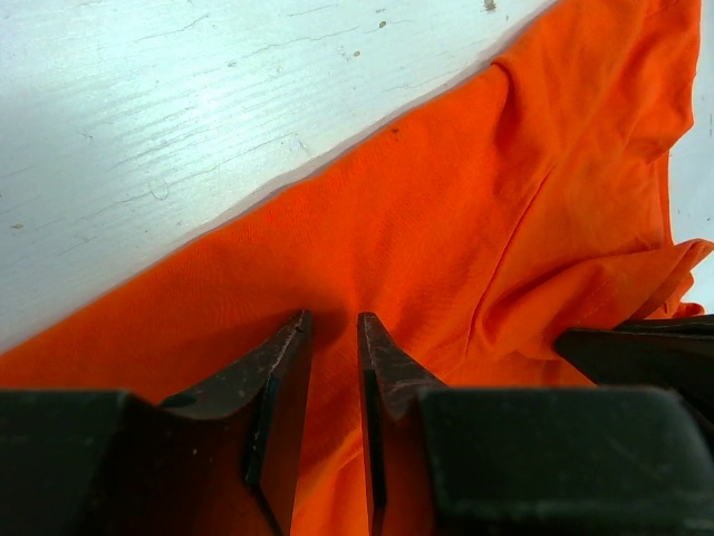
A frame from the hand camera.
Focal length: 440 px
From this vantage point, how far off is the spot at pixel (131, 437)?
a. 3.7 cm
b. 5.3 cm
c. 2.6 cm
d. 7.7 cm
a.
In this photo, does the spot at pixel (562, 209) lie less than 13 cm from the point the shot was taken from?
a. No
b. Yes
a.
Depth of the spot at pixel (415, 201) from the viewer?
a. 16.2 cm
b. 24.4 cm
a.
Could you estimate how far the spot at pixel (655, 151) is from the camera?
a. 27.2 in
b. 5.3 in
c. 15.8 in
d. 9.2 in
d.
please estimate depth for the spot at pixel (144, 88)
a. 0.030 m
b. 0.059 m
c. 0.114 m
c.
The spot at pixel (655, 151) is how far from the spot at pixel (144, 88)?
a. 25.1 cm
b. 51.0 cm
a.
